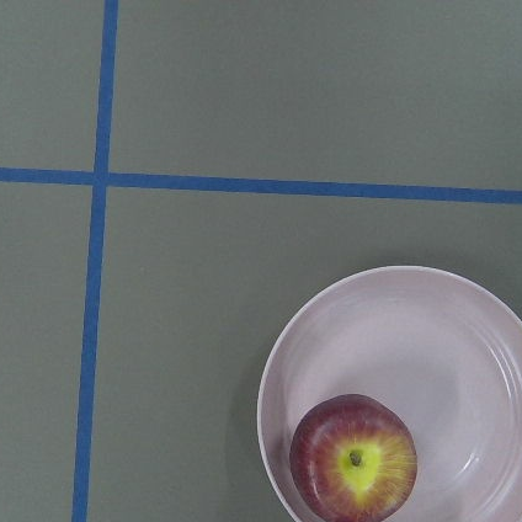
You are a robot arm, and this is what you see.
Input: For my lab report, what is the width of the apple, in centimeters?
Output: 7.3 centimetres
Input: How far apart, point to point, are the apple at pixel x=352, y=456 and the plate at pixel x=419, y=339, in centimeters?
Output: 11.2 centimetres
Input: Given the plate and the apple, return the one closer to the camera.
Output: the apple
